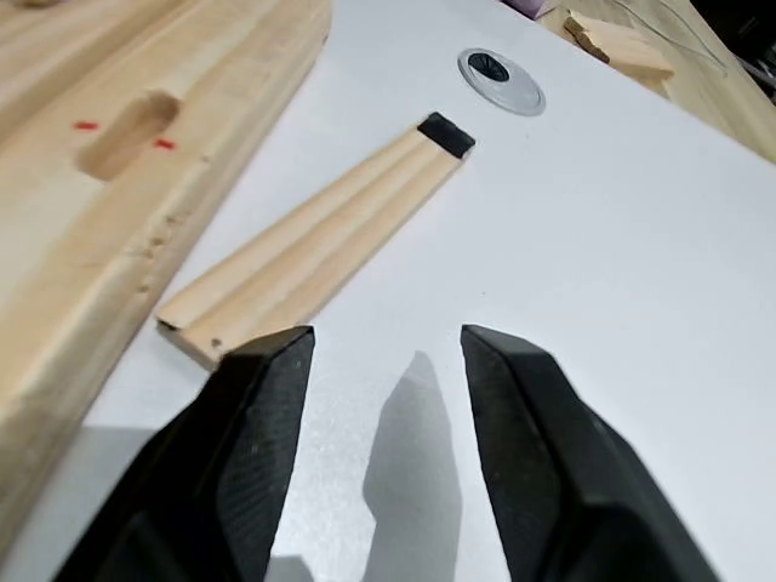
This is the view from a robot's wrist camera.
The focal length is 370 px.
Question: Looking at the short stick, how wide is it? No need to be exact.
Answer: approximately 3 cm

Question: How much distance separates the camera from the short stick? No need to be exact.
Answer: approximately 12 cm

